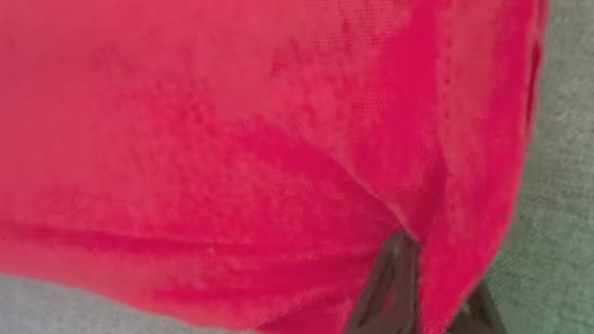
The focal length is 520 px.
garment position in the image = [167, 92]
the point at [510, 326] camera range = 0.087 m
